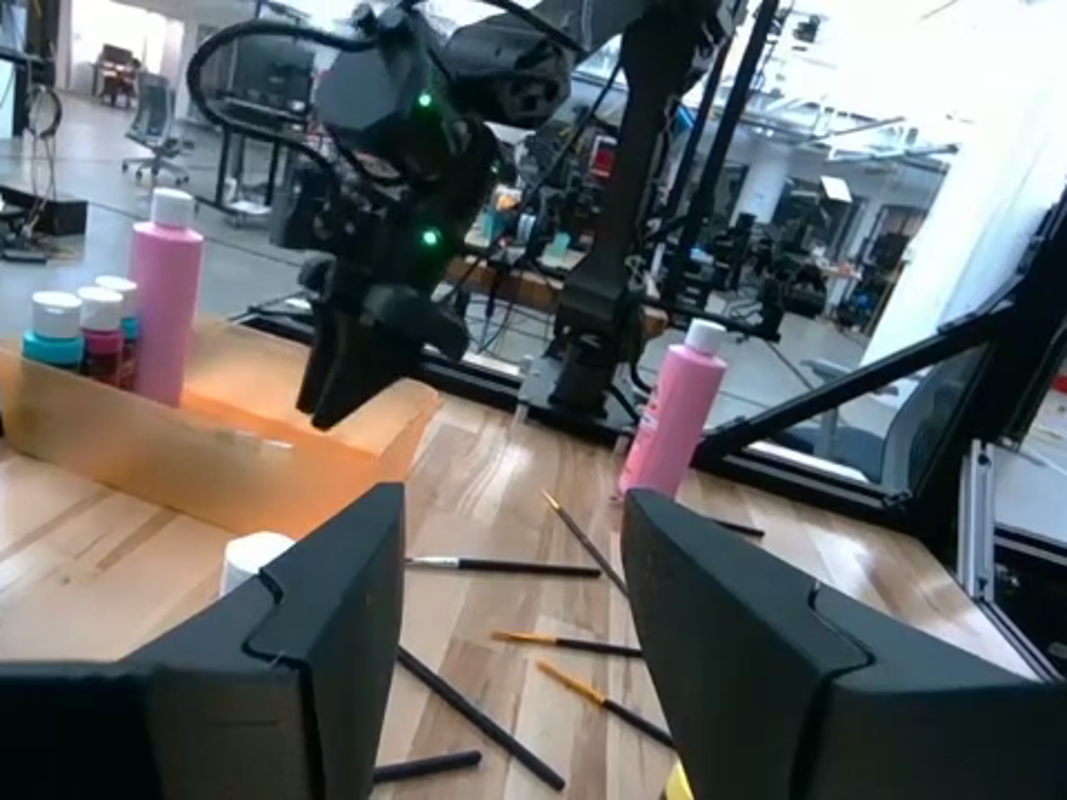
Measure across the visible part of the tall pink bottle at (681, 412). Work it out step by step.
Actual span ≈ 4.7 cm
Opposite edges: (650, 401), (704, 421)
Span in the image = √((704 − 650)² + (421 − 401)²) = 58 px
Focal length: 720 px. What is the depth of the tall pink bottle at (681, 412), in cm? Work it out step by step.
Depth = focal length × actual span ÷ span in the image = 720 × 4.7 ÷ 58 = 58.3 cm
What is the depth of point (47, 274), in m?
3.252
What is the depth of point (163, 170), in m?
4.388
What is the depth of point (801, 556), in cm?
64.5
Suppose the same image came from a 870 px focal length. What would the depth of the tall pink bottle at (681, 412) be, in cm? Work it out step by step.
Depth = focal length × actual span ÷ span in the image = 870 × 4.7 ÷ 58 = 70.5 cm
